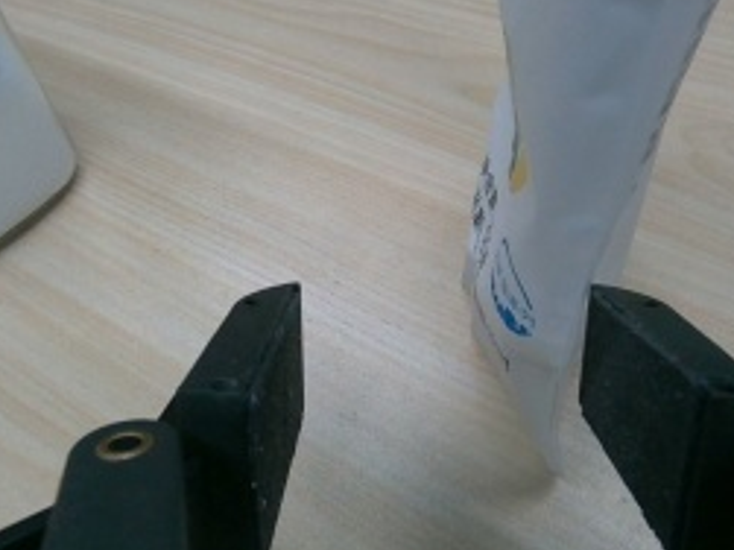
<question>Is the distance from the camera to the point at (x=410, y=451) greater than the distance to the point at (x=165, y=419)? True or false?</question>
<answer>True.</answer>
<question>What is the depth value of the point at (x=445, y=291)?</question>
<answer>Estimated at 16.7 cm.</answer>
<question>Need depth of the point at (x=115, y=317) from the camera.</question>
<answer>16.9 cm.</answer>
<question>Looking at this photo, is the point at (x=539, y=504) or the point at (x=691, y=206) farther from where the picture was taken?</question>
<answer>That would be the point at (x=691, y=206).</answer>
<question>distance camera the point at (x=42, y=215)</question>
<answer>The depth is 19.6 cm.</answer>
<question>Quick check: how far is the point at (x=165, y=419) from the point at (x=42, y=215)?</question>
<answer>About 14.8 cm apart.</answer>
